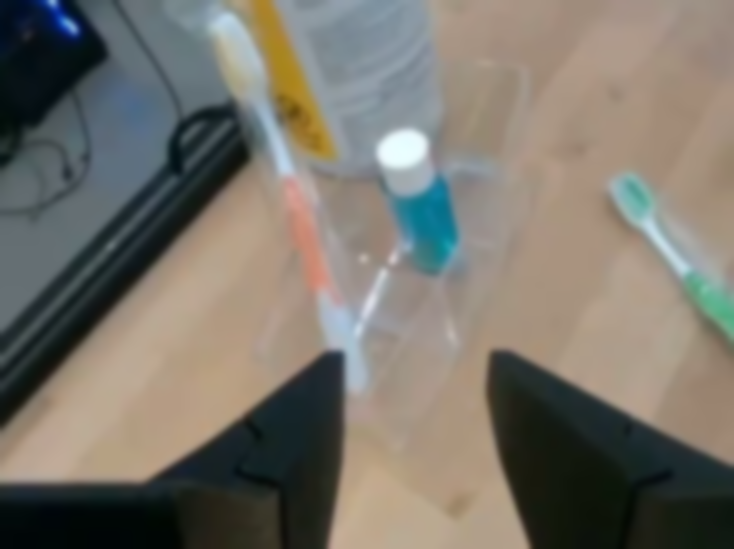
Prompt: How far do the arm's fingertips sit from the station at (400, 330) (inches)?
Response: 7.3 inches from the fingertips.

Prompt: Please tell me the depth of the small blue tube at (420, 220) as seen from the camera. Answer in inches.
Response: It's roughly 10.3 inches from the lens.

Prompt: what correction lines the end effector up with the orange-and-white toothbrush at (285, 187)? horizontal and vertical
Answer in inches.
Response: Just 1.7 inches left and 0.6 inches up.

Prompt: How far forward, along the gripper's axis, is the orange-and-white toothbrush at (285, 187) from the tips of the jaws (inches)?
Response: 4.7 inches ahead.

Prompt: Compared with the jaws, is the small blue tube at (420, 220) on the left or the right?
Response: Right, judging by the image.

